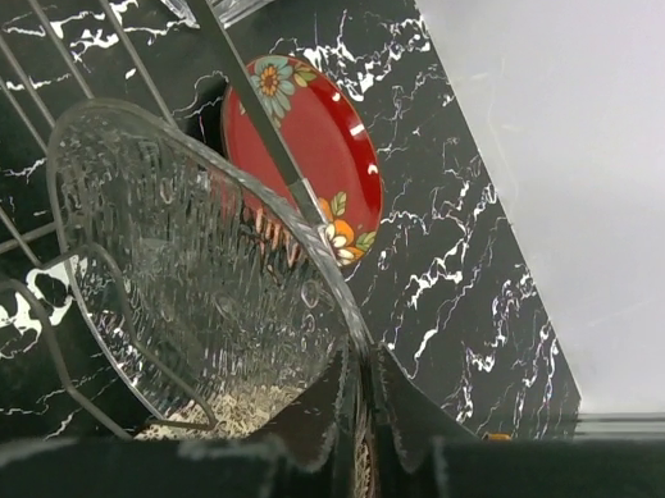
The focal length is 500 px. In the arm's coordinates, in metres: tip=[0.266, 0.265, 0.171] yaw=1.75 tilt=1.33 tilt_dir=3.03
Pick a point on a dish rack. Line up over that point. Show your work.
Dish rack: at (21, 241)
Where the gripper would land: (231, 374)
Offset right in the image ~ -0.057 m
Offset up in the image ~ 0.063 m
Image right, in the arm's axes = (cos(yaw), sin(yaw)) = (cos(1.75), sin(1.75)) = (-0.178, 0.984)
Image up, in the arm's axes = (-sin(yaw), cos(yaw)) = (-0.984, -0.178)
Move = offset right * image right + offset up * image up = -0.057 * (-0.178, 0.984) + 0.063 * (-0.984, -0.178) = (-0.052, -0.067) m
New position = tip + move = (0.266, 0.265) + (-0.052, -0.067) = (0.214, 0.198) m
Length of the move = sqrt((-0.052)**2 + (-0.067)**2) = 0.085 m
Already lined up (within 0.02 m)? 0.085 >= 0.02, so no
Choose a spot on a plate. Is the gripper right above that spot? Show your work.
Plate: at (328, 140)
Where the gripper would land: (231, 374)
Offset right in the image ~ 0.126 m
Offset up in the image ~ 0.208 m
Image right, in the arm's axes = (cos(yaw), sin(yaw)) = (cos(1.75), sin(1.75)) = (-0.178, 0.984)
Image up, in the arm's axes = (-sin(yaw), cos(yaw)) = (-0.984, -0.178)
Move = offset right * image right + offset up * image up = 0.126 * (-0.178, 0.984) + 0.208 * (-0.984, -0.178) = (-0.227, 0.087) m
New position = tip + move = (0.266, 0.265) + (-0.227, 0.087) = (0.039, 0.352) m
Length of the move = sqrt((-0.227)**2 + 0.087**2) = 0.243 m
Lined up (within 0.02 m)? 0.243 >= 0.02, so no
